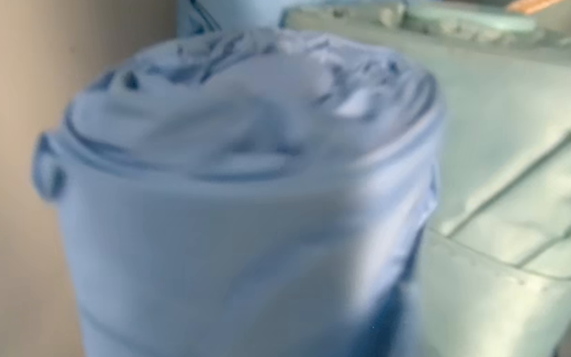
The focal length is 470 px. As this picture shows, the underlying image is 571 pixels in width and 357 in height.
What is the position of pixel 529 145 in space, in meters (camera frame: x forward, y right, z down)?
(0.081, 0.038, -0.005)

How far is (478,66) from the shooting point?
0.083 meters

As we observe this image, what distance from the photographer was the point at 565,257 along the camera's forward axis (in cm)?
8.6

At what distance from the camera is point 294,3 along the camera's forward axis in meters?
0.104

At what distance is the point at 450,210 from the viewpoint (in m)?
0.090

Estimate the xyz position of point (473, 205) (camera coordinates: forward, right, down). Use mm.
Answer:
(87, 32, 5)

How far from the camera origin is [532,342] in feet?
0.306

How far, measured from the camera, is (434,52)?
0.284 ft

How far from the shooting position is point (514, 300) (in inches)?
3.54

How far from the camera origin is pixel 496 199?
0.279ft

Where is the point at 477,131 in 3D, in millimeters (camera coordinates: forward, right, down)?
(85, 32, -7)

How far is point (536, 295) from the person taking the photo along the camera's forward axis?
89 millimetres
